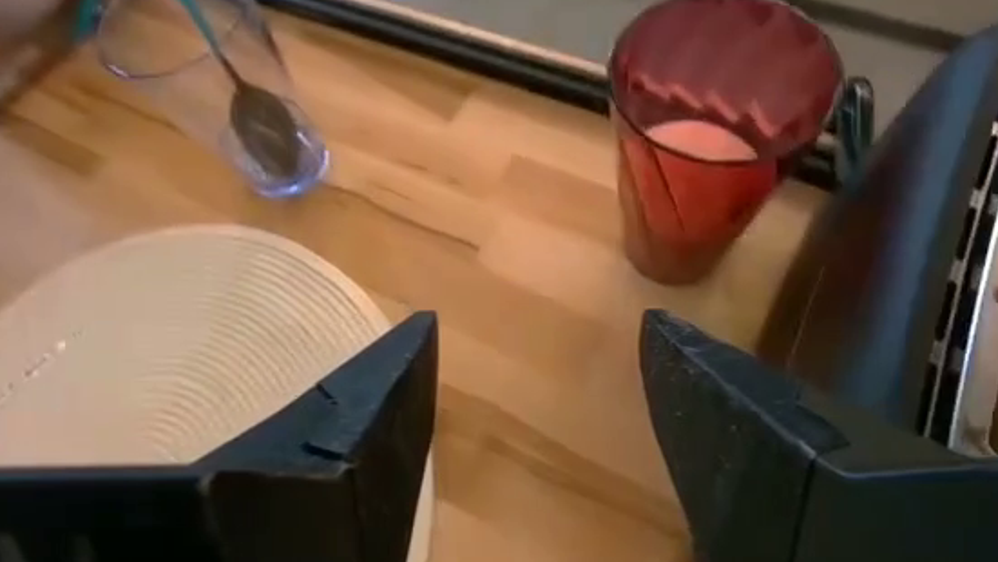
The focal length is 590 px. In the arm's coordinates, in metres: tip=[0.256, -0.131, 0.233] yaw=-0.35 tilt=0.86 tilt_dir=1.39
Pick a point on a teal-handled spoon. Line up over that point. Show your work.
Teal-handled spoon: pixel (192, 19)
Where the gripper would land: (608, 482)
Gap right in the image ≈ -0.209 m
Gap up in the image ≈ 0.235 m
Image right, in the arm's axes = (cos(yaw), sin(yaw)) = (cos(-0.35), sin(-0.35)) = (0.939, -0.343)
Image up, in the arm's axes = (-sin(yaw), cos(yaw)) = (0.343, 0.939)
Move = gap right × image right + gap up × image up = -0.209 × (0.939, -0.343) + 0.235 × (0.343, 0.939) = (-0.116, 0.292) m
New position = tip + move = (0.256, -0.131) + (-0.116, 0.292) = (0.140, 0.161) m
Length of the move = √((-0.116)² + 0.292²) = 0.314 m
Lined up before the move (within 0.02 m)? 0.314 ≥ 0.02, so no
